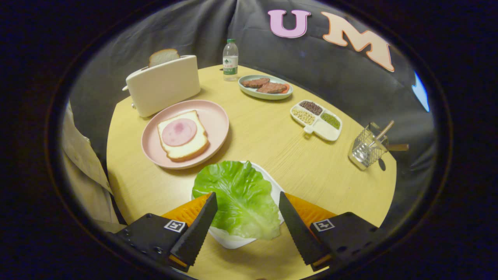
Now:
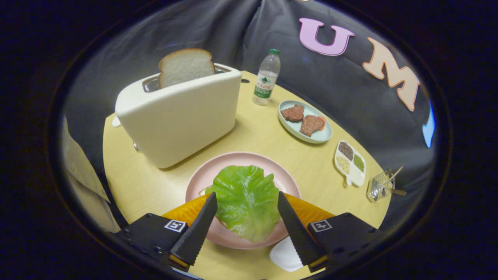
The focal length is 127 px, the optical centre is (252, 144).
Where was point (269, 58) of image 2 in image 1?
[227, 46]
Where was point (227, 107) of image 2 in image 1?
[189, 77]
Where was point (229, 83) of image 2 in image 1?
[185, 62]
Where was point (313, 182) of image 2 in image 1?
[260, 128]
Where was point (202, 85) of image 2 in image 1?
[169, 64]
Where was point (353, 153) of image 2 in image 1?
[323, 111]
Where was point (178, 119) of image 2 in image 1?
[157, 82]
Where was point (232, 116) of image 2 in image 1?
[197, 85]
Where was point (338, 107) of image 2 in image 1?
[313, 79]
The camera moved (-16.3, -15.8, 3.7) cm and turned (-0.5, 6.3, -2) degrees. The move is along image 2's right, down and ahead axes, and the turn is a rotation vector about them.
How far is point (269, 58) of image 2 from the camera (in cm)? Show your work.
In image 1: (227, 46)
Lens distortion: too large to triangulate
Depth ~ 27.7 cm
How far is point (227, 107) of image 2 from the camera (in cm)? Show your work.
In image 1: (189, 77)
Lens distortion: too large to triangulate
Depth ~ 23.1 cm
